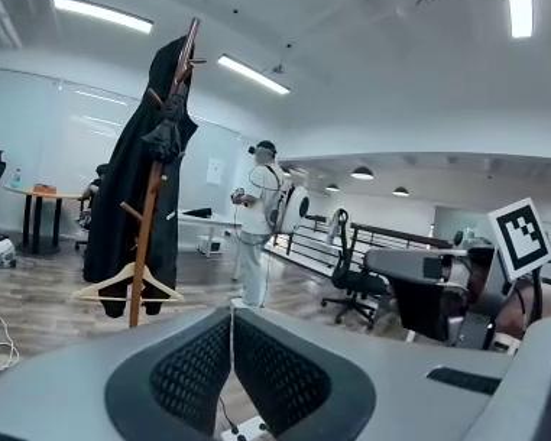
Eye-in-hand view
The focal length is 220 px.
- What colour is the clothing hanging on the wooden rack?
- The clothing hanging on the rack is black.
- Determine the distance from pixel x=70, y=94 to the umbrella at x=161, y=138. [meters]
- The estimated distance from the umbrella at x=161, y=138 to pixel x=70, y=94 is 3.51 meters.
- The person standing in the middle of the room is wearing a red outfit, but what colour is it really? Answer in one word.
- White
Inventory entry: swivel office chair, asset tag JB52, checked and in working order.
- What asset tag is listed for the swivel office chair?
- JB52
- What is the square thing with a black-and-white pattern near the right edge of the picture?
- A printed fiducial marker
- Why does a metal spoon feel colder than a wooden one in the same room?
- Metal conducts heat away from your hand faster than wood does, so it feels colder even at the same temperature.
